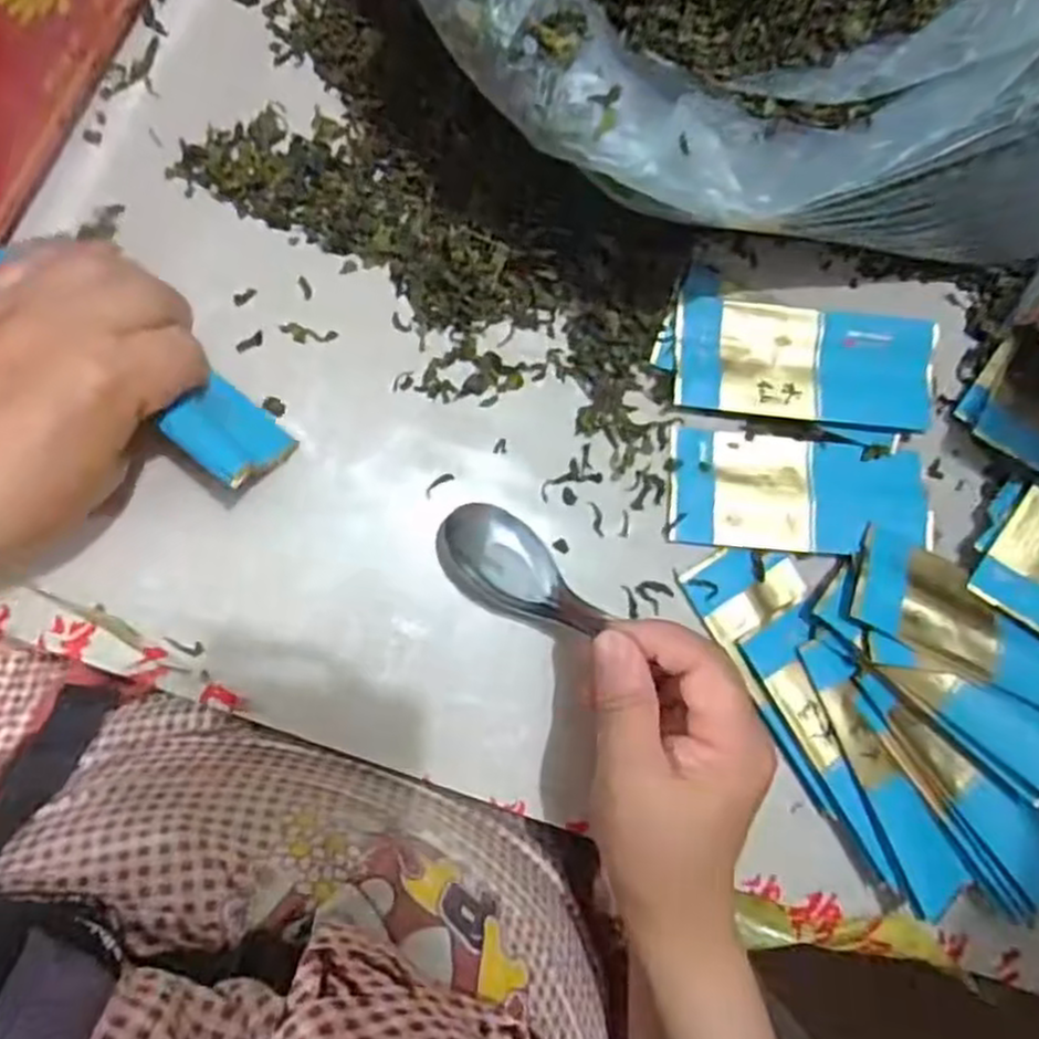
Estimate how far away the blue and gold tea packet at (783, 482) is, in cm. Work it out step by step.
Opposite edges: (670, 483), (928, 503)
Actual size ~ 12.2 cm
Size in pixels = sqrt((928 - 670)**2 + (503 - 483)**2) = 259 px
Focal length ~ 830 px
Depth = focal length * actual size / size in pixels = 830 * 12.2 / 259 = 39.1 cm
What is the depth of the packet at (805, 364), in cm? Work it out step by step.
Opposite edges: (675, 351), (931, 379)
Actual size ~ 12.3 cm
Size in pixels = sqrt((931 - 675)**2 + (379 - 351)**2) = 258 px
Depth = focal length * actual size / size in pixels = 830 * 12.3 / 258 = 39.6 cm
